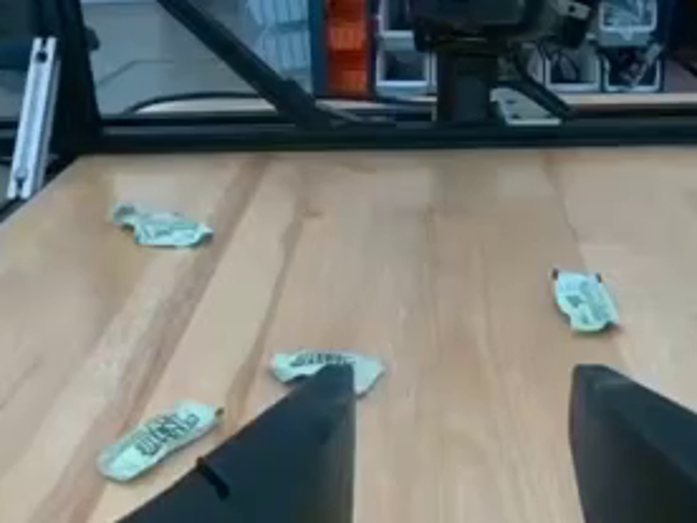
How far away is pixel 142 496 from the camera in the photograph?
0.331m

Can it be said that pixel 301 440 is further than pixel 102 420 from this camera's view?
No

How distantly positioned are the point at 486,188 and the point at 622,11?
5.785ft

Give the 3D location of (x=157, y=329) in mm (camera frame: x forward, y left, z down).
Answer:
(454, 104, 37)

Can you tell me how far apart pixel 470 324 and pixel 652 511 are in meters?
0.365

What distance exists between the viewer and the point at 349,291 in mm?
484

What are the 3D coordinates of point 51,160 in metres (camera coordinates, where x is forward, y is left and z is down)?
(0.726, 0.260, -0.089)

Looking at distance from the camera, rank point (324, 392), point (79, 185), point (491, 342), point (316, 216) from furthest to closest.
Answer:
point (79, 185) → point (316, 216) → point (491, 342) → point (324, 392)

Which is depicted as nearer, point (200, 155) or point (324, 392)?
point (324, 392)

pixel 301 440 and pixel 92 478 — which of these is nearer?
pixel 301 440

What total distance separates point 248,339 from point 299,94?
35.0cm

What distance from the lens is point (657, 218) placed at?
1.840 ft

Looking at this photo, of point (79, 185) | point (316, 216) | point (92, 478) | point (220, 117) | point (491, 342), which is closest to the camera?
point (92, 478)

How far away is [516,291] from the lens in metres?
0.474

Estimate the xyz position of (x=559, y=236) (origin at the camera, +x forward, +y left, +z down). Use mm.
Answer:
(542, -141, -17)

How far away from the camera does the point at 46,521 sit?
0.321 meters

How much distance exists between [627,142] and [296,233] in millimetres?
329

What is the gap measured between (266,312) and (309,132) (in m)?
0.305

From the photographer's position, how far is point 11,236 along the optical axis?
1.910 ft

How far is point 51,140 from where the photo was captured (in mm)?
731

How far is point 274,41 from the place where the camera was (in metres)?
2.784

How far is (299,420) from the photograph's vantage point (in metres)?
0.086

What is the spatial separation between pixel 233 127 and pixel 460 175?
22.5 cm
